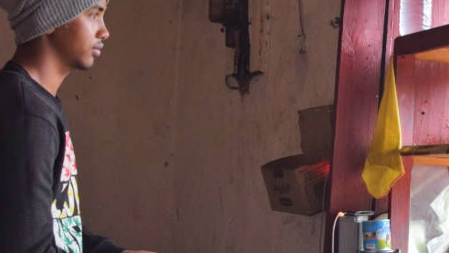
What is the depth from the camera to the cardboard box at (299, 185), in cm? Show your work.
Opposite edges: (260, 170), (330, 170)
Actual size across the line of sight ≈ 32.4 cm
Size in the image = 330 − 260 = 70 px
Focal length ≈ 820 px
Distance = focal length × actual size ÷ size in the image = 820 × 32.4 ÷ 70 = 379.5 cm
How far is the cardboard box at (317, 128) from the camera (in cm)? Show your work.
Opposite edges: (317, 105), (317, 157)
Actual size across the line of sight ≈ 24.2 cm
Size in the image = 157 − 105 = 52 px
Distance = focal length × actual size ÷ size in the image = 820 × 24.2 ÷ 52 = 381.6 cm
